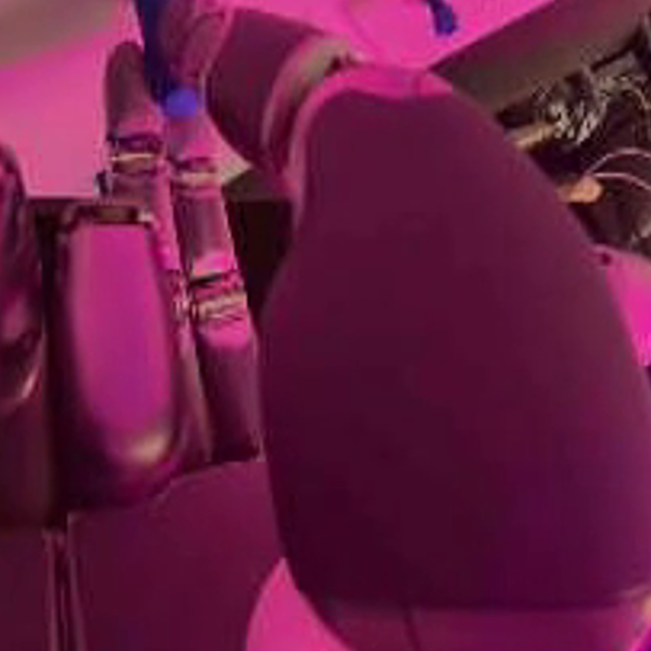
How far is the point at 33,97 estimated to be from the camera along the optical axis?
14.1 centimetres

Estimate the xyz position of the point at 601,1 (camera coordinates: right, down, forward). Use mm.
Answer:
(279, -235, 321)

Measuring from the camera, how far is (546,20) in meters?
0.319

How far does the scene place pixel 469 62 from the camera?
0.351 meters

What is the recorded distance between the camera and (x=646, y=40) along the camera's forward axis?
20.80 inches

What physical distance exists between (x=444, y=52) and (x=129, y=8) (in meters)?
0.250

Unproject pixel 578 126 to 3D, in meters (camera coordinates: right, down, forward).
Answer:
(0.928, -0.525, 1.333)

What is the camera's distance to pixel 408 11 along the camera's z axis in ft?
0.672

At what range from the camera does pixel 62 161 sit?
21.0 cm

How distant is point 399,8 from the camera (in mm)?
199

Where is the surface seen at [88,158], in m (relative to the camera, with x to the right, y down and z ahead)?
(-0.142, -0.075, 0.223)

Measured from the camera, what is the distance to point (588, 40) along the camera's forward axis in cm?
44.3

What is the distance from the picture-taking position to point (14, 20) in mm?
98
